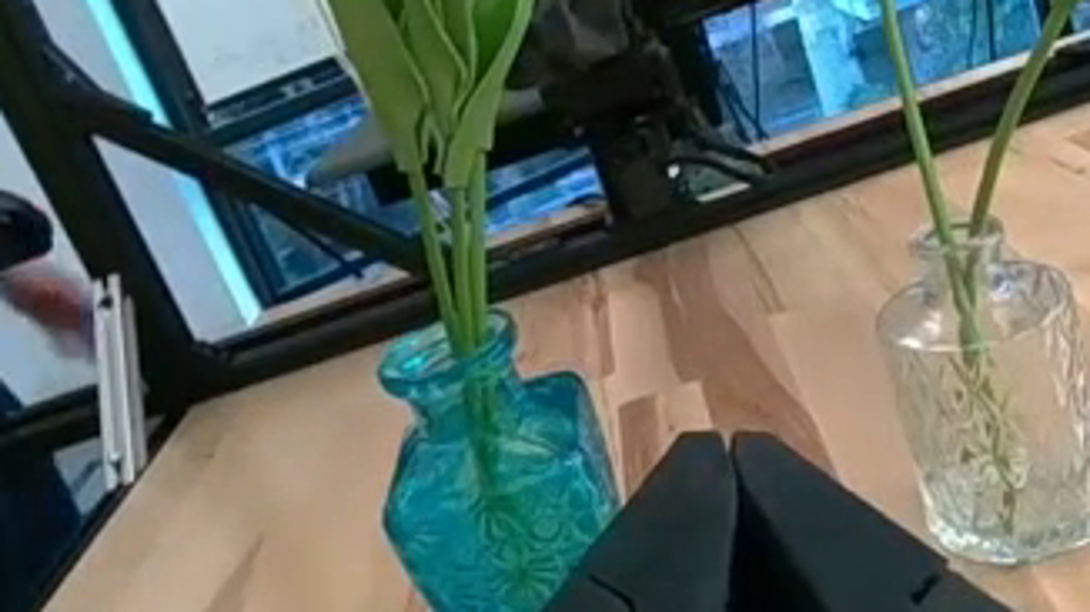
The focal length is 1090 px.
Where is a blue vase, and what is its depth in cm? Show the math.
Pixel: (499, 506)
Opposite edges: (384, 513), (603, 450)
Apparent size = √((603 - 384)² + (513 - 450)²) = 228 px
Physical size ≈ 7.0 cm
Depth = focal length × physical size / apparent size = 1090 × 7.0 / 228 = 33.5 cm
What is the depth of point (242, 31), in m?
3.081
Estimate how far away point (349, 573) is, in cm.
49.5
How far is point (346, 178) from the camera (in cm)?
114.9
